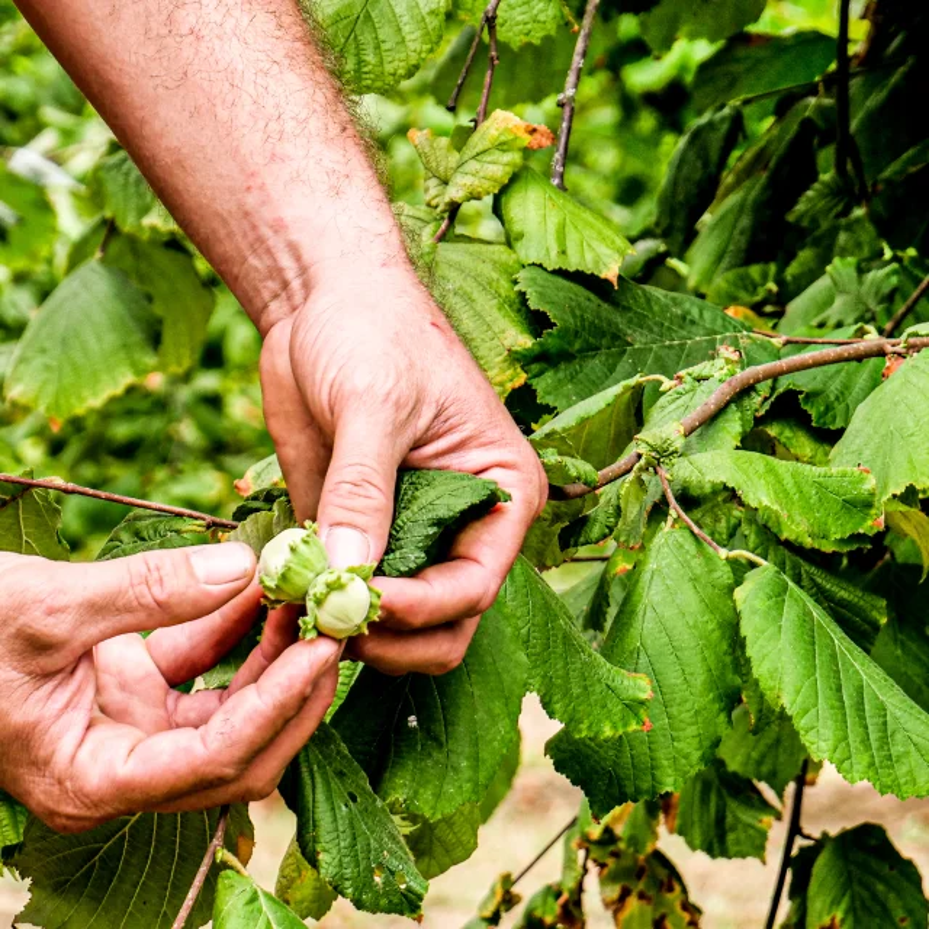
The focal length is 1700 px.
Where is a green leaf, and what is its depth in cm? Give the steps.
Position in the image: (677, 668)
Edges: (604, 813), (706, 546)
Size in the image = √((706 − 604)² + (813 − 546)²) = 286 px
Actual size ≈ 9.3 cm
Distance from the camera = focal length × actual size / size in the image = 1700 × 9.3 / 286 = 55.3 cm
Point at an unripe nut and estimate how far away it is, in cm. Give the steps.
Position in the image: (291, 565)
Edges: (269, 604), (314, 526)
Size in the image = √((314 − 269)² + (604 − 526)²) = 90 px
Actual size ≈ 2.5 cm
Distance from the camera = focal length × actual size / size in the image = 1700 × 2.5 / 90 = 47.2 cm
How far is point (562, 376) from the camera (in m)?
0.666
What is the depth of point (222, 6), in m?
0.629
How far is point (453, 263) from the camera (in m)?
0.681
